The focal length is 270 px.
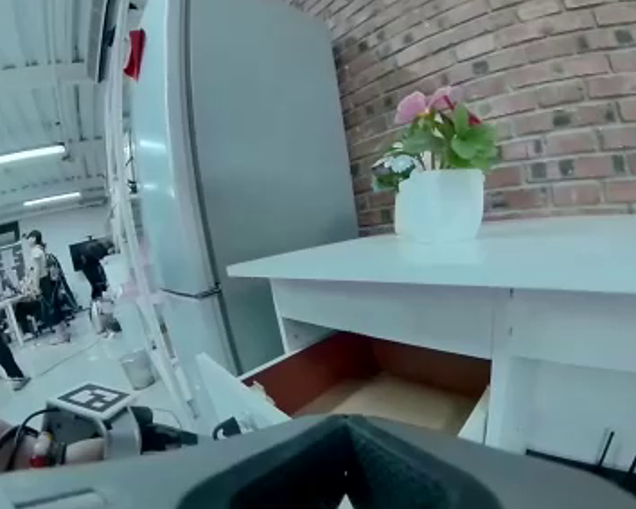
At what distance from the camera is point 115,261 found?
6.051 ft

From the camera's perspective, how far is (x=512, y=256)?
154 mm

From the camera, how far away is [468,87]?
2.039 feet

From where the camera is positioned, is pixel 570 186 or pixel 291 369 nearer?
pixel 291 369

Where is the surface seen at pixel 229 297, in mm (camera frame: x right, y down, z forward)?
(-201, 95, 595)

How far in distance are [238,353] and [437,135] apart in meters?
0.583

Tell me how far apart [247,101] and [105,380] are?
2302 millimetres

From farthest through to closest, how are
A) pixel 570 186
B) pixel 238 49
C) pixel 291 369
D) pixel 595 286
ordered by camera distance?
pixel 238 49 > pixel 570 186 > pixel 291 369 > pixel 595 286

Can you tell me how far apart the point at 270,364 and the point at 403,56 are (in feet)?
3.018

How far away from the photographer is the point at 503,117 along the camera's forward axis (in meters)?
0.571

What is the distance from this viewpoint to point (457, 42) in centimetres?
60.9

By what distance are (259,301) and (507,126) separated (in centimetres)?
75.8

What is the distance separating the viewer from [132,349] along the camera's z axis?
171.9 centimetres

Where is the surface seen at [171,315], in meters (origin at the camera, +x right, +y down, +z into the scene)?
(-0.459, 0.182, 0.787)

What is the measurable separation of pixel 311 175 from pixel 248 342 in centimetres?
48.8

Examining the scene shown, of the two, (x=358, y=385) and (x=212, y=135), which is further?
(x=212, y=135)

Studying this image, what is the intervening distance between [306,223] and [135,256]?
0.665m

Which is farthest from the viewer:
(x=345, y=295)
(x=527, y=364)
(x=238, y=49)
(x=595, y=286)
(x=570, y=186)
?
(x=238, y=49)

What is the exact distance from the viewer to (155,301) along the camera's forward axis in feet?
3.145

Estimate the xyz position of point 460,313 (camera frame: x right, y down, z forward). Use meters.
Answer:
(0.117, 0.047, 0.201)

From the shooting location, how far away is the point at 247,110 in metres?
0.642

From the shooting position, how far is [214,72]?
579 mm

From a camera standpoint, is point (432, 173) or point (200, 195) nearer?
point (432, 173)
